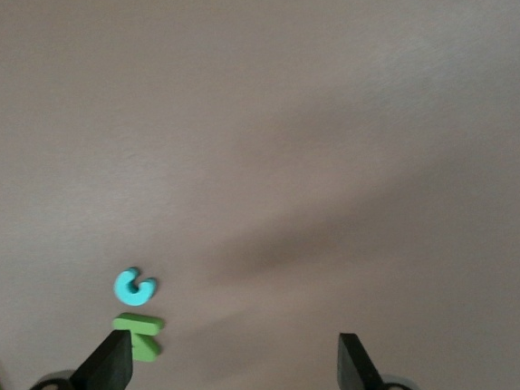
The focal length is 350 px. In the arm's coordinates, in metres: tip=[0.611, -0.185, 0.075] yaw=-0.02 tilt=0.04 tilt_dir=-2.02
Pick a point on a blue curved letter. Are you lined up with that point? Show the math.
Blue curved letter: at (124, 290)
Where the gripper would land: (244, 291)
Offset right in the picture ≈ -0.081 m
Offset up in the picture ≈ 0.004 m
Picture right, in the arm's axes = (cos(yaw), sin(yaw)) = (cos(-0.02), sin(-0.02)) = (1.000, -0.020)
Picture up, in the arm's axes = (-sin(yaw), cos(yaw)) = (0.020, 1.000)
Move = offset right × picture right + offset up × picture up = -0.081 × (1.000, -0.020) + 0.004 × (0.020, 1.000) = (-0.081, 0.006) m
Goal = tip + move = (0.611, -0.185) + (-0.081, 0.006) = (0.530, -0.179) m
Distance to move = √((-0.081)² + 0.006²) = 0.081 m
Lined up (within 0.02 m)? 0.081 ≥ 0.02, so no
